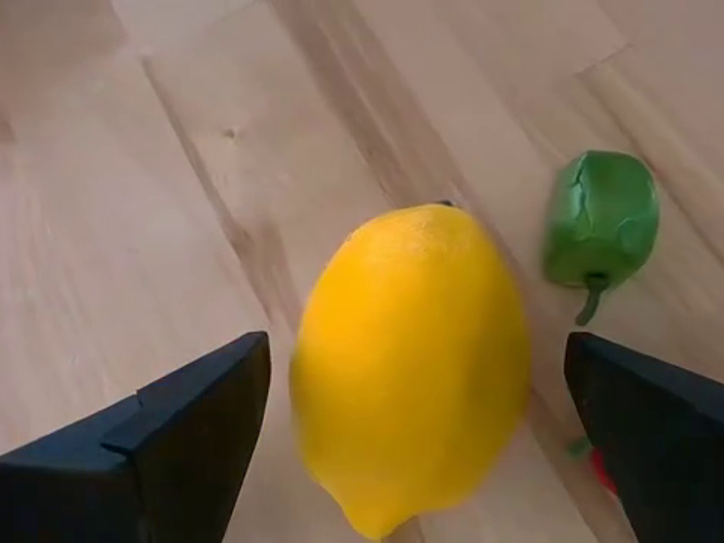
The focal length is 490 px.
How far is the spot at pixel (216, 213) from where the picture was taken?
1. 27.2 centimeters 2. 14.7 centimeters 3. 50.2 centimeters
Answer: 2. 14.7 centimeters
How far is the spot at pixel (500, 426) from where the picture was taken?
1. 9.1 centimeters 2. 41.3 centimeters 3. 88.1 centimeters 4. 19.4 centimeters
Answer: 1. 9.1 centimeters
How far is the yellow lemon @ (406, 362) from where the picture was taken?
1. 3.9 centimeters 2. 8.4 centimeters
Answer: 2. 8.4 centimeters
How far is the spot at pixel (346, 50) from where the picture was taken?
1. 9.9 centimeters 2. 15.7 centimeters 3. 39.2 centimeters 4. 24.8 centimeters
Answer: 2. 15.7 centimeters
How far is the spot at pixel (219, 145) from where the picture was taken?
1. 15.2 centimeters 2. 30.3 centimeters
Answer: 1. 15.2 centimeters
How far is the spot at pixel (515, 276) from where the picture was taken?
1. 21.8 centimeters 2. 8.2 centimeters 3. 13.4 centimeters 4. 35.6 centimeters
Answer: 3. 13.4 centimeters
